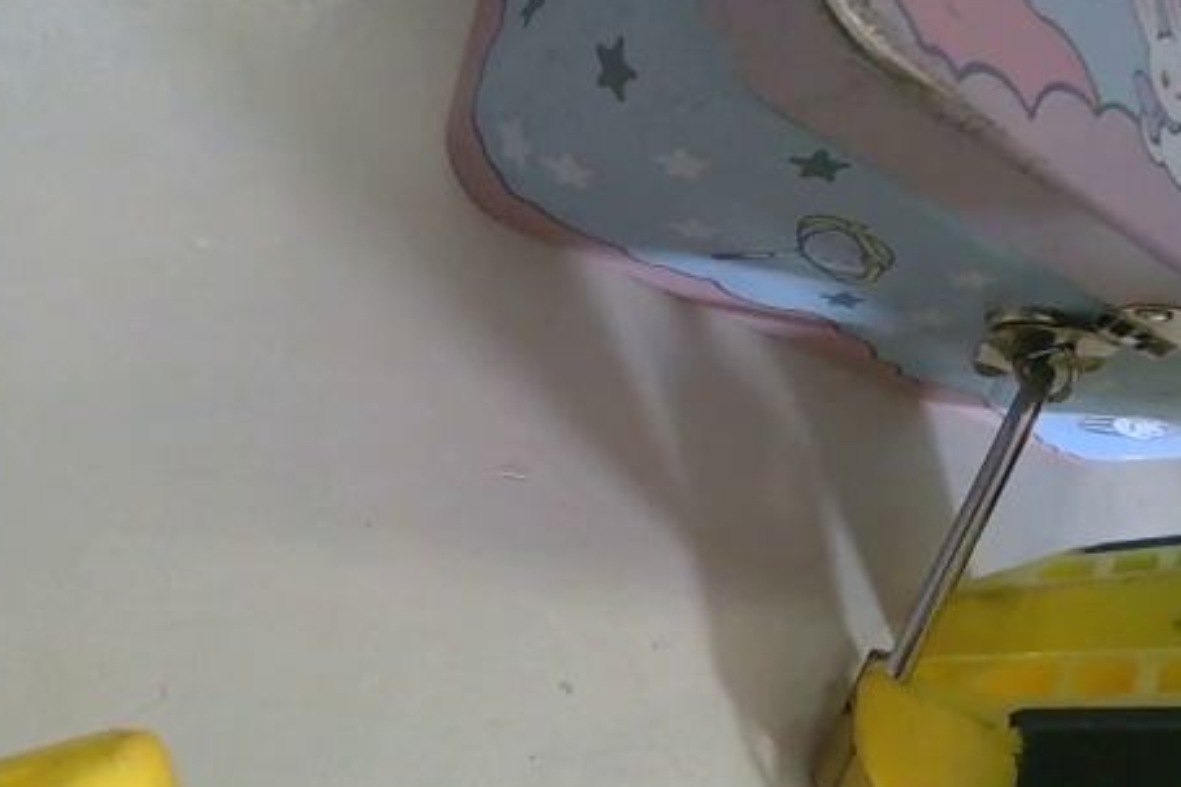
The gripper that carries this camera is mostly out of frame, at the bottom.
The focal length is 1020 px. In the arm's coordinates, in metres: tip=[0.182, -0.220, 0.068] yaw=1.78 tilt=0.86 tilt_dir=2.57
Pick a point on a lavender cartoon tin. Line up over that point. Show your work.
Lavender cartoon tin: pixel (982, 14)
Where the gripper would land: (425, 704)
Gap right in the image: about 0.024 m
Gap up in the image: about 0.075 m
Image right, in the arm's axes = (cos(yaw), sin(yaw)) = (cos(1.78), sin(1.78)) = (-0.208, 0.978)
Image up, in the arm's axes = (-sin(yaw), cos(yaw)) = (-0.978, -0.208)
Move = gap right * image right + gap up * image up = 0.024 * (-0.208, 0.978) + 0.075 * (-0.978, -0.208) = (-0.078, 0.008) m
Goal = tip + move = (0.182, -0.220) + (-0.078, 0.008) = (0.104, -0.212) m
Length of the move = sqrt((-0.078)^2 + 0.008^2) = 0.078 m
Lined up before moving (within 0.02 m)? 0.078 >= 0.02, so no
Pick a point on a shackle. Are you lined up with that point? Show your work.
Shackle: pixel (961, 533)
Where the gripper would land: (425, 704)
Gap right in the image: about 0.079 m
Gap up in the image: about 0.022 m
Image right, in the arm's axes = (cos(yaw), sin(yaw)) = (cos(1.78), sin(1.78)) = (-0.208, 0.978)
Image up, in the arm's axes = (-sin(yaw), cos(yaw)) = (-0.978, -0.208)
Move = gap right * image right + gap up * image up = 0.079 * (-0.208, 0.978) + 0.022 * (-0.978, -0.208) = (-0.038, 0.073) m
Goal = tip + move = (0.182, -0.220) + (-0.038, 0.073) = (0.144, -0.147) m
Length of the move = sqrt((-0.038)^2 + 0.073^2) = 0.082 m
Lined up (within 0.02 m)? 0.082 >= 0.02, so no
